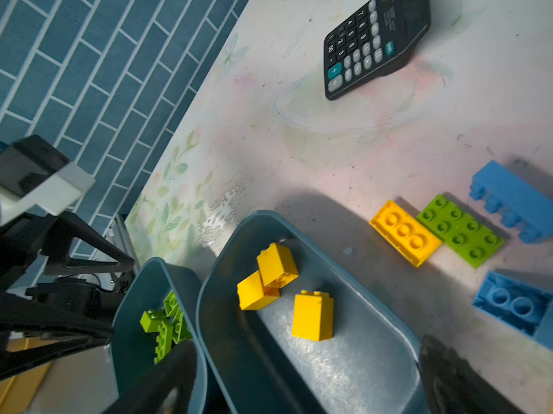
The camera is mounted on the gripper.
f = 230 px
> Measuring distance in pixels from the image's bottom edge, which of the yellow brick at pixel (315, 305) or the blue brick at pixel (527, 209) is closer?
the yellow brick
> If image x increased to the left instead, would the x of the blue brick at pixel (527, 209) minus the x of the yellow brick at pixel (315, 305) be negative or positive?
negative
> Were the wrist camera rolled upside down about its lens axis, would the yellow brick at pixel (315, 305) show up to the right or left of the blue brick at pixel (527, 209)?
right
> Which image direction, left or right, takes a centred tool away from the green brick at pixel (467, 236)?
left
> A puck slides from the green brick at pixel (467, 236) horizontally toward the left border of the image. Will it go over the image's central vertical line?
yes
